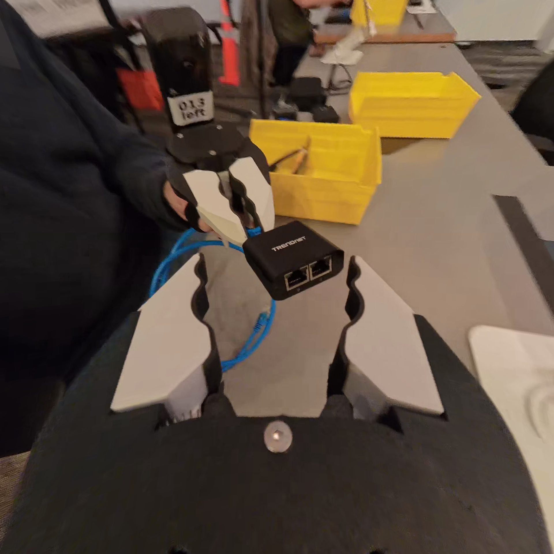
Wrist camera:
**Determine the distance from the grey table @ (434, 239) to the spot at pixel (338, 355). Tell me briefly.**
The distance is about 46.2 cm.

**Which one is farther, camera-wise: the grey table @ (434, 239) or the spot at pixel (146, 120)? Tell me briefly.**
The spot at pixel (146, 120) is further.

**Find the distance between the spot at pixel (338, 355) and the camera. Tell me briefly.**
About 8.2 cm from the camera.

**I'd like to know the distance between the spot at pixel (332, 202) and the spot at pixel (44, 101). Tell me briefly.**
Looks like 43.4 cm.

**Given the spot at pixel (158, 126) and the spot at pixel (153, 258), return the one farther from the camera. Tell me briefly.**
The spot at pixel (158, 126), I'd say.

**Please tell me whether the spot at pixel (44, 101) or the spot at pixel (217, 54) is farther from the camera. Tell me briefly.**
The more distant is the spot at pixel (217, 54).

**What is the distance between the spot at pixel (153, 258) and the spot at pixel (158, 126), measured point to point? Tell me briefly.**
Roughly 264.7 cm.

